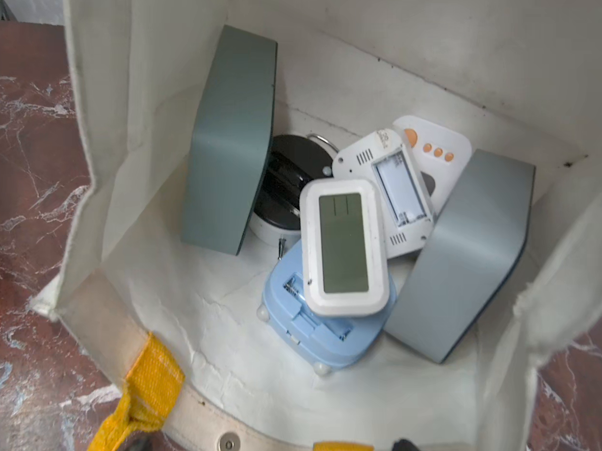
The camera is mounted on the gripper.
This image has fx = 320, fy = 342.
Estimate how far from the lens the canvas bag is.
A. 4.9 centimetres
B. 10.7 centimetres
C. 51.1 centimetres
D. 23.4 centimetres
D
What length does the white digital alarm clock seen at (344, 262) have?
A. 8.7 centimetres
B. 1.9 centimetres
C. 4.0 centimetres
D. 18.7 centimetres
A
From the camera, how far is the light blue alarm clock seen at (332, 342)?
A. 108.1 centimetres
B. 64.1 centimetres
C. 38.0 centimetres
D. 22.5 centimetres
D
What's the minimum gripper opening that fits around the white digital alarm clock seen at (344, 262)?
A. 1.2 centimetres
B. 5.3 centimetres
C. 2.5 centimetres
D. 0.6 centimetres
B
At what distance from the camera does the white digital alarm clock seen at (344, 262) appear?
A. 21.2 centimetres
B. 46.1 centimetres
A
